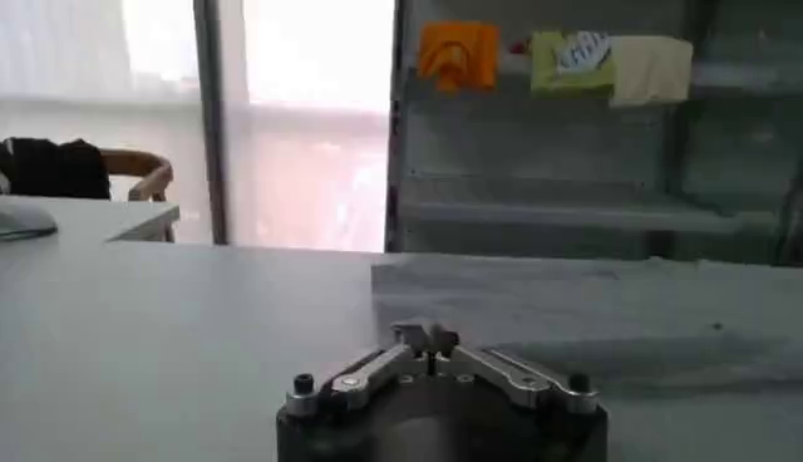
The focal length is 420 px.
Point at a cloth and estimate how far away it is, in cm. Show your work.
Pixel: (458, 52)
Opposite edges: (419, 53), (496, 60)
Size in the image = sqrt((496 - 419)^2 + (60 - 53)^2) = 77 px
Real size: about 17.8 cm
Distance = focal length * real size / size in the image = 420 * 17.8 / 77 = 97.1 cm
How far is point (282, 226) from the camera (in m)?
1.68
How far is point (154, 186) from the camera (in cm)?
122.0
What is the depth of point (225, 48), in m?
1.50
